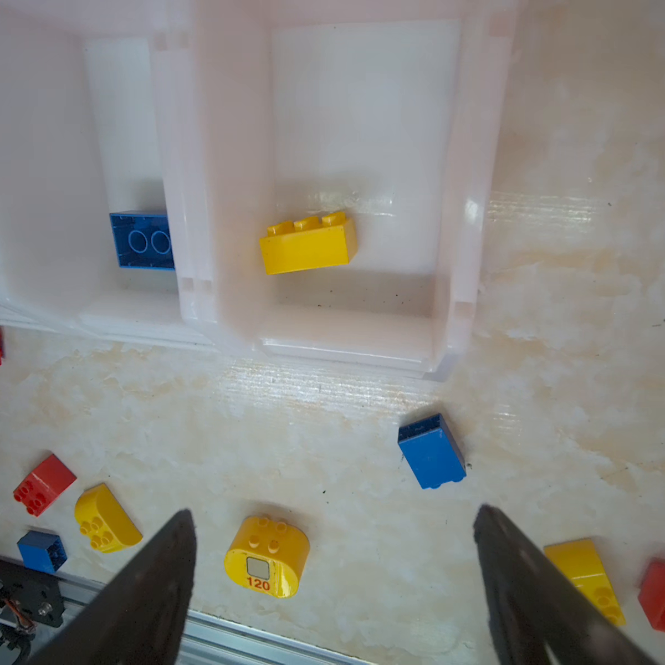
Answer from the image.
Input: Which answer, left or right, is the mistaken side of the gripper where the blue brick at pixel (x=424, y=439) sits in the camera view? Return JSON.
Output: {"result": "left"}
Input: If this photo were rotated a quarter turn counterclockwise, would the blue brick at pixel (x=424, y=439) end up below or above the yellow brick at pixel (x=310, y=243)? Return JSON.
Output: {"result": "above"}
